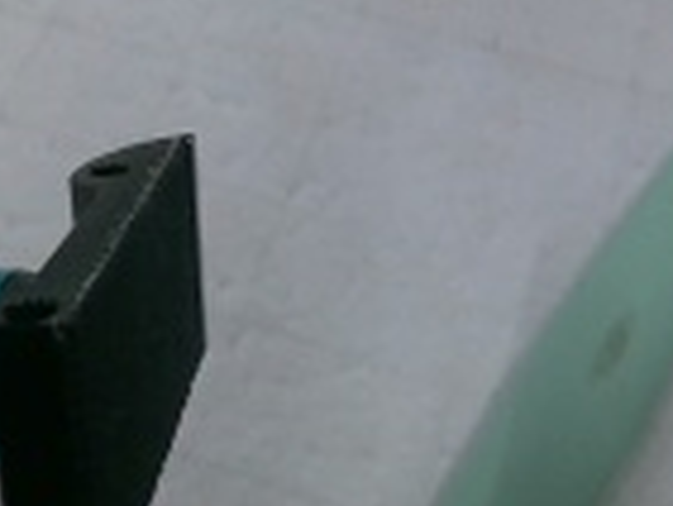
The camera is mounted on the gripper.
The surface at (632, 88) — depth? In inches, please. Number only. 6.6
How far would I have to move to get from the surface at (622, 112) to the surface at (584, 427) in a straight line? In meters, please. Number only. 0.054
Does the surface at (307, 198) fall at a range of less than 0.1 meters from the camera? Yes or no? no
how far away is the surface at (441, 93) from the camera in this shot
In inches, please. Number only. 6.6
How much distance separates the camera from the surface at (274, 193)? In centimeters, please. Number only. 15.8
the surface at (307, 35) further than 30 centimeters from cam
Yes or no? no
